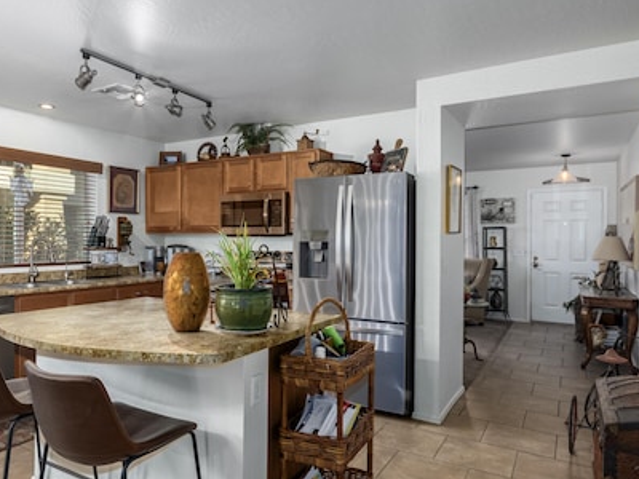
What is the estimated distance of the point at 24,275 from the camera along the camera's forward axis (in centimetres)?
427

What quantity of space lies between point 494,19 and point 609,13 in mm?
566

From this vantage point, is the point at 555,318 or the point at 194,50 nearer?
the point at 194,50

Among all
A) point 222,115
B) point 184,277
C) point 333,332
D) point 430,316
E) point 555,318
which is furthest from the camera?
point 555,318

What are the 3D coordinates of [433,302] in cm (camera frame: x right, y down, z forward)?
(81, 46, 366)

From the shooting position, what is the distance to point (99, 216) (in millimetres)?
5020

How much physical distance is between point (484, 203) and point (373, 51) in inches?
227

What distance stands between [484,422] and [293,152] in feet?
9.01

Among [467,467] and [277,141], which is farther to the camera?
[277,141]

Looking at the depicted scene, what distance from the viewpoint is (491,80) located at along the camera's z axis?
3.45 metres

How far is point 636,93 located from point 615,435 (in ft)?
7.47

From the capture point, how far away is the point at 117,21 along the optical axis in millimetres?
2519

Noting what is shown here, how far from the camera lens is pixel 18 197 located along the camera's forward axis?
169 inches

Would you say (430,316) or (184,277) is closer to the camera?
(184,277)

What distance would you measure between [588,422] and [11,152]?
16.7 feet

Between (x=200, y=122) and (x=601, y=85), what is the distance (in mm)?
3364

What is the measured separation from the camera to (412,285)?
3.71 meters

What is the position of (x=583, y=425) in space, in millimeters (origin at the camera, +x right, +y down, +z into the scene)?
(1835, 1306, 3650)

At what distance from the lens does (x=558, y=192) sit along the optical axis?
785cm

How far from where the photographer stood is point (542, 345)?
6.30 metres

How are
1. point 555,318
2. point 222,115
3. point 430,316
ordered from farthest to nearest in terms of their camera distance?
point 555,318 > point 222,115 > point 430,316

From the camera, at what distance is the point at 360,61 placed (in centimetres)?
325

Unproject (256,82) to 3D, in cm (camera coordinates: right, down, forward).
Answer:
(-49, -118, 361)
